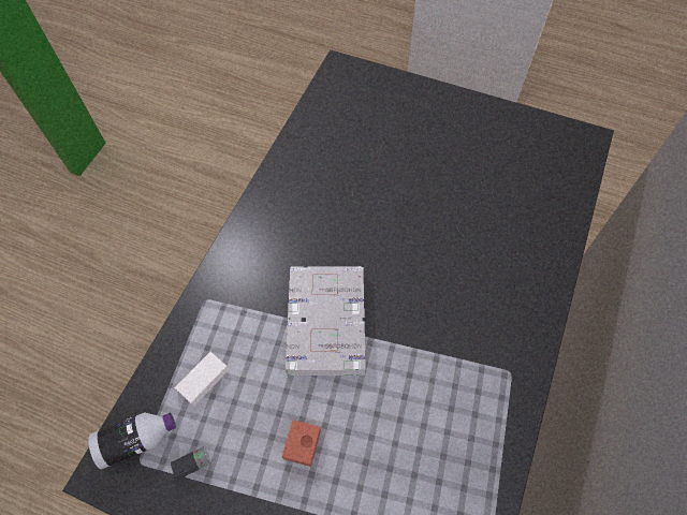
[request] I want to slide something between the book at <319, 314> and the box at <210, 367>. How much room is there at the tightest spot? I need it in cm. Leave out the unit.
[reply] 11.2
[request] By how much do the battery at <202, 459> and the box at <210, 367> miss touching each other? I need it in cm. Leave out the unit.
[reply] 8.2
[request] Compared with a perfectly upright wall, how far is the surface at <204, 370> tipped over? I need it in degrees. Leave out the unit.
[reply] 90
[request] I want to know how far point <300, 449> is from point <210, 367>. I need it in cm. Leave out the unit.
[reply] 23.0
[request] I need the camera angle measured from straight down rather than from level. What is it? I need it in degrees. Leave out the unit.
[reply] 29
